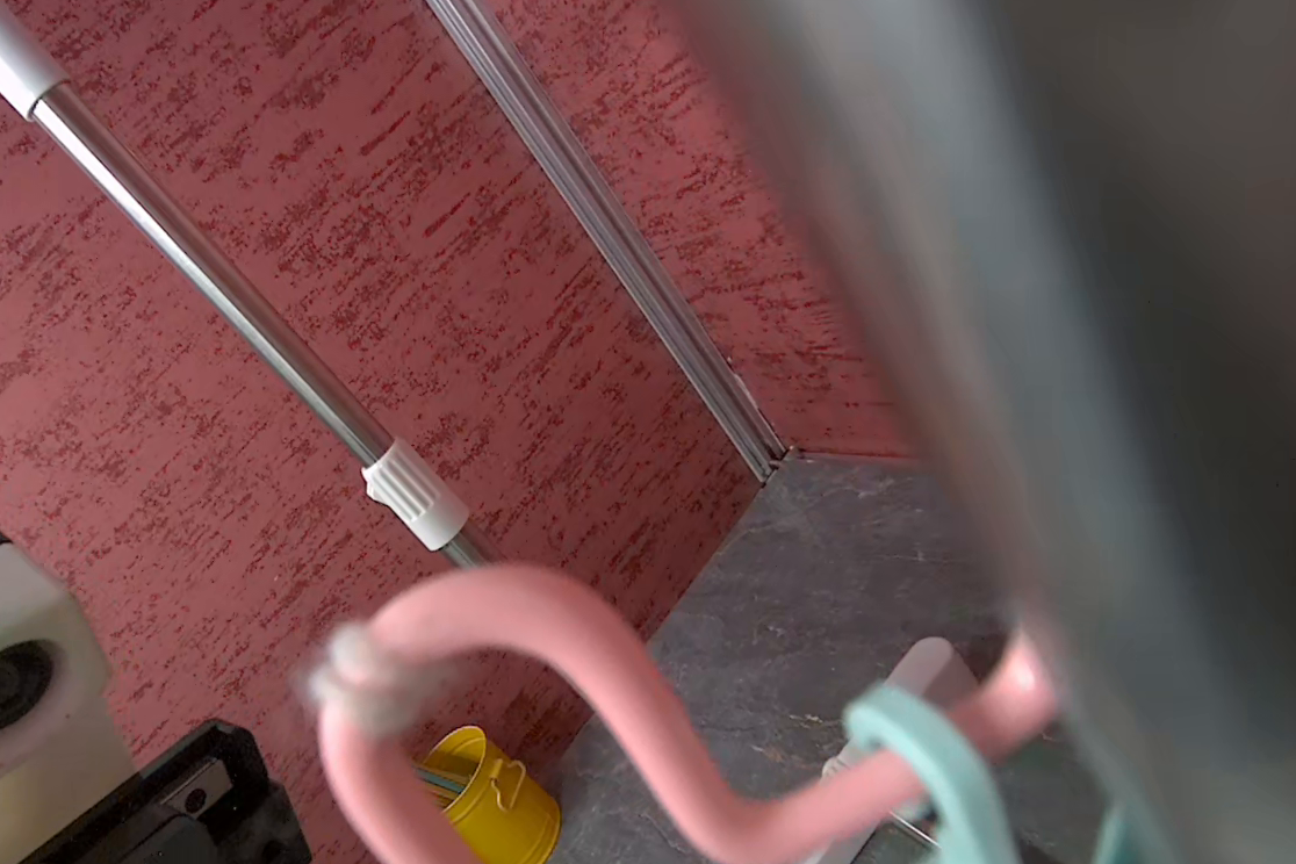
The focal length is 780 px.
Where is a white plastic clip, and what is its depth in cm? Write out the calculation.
Position in the image: (404, 484)
Opposite edges: (378, 459), (454, 535)
Apparent size = √((454 - 378)² + (535 - 459)²) = 107 px
True size ≈ 5.0 cm
Depth = focal length × true size / apparent size = 780 × 5.0 / 107 = 36.4 cm
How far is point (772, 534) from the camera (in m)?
0.847
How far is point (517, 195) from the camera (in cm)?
81.1
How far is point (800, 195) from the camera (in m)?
0.072
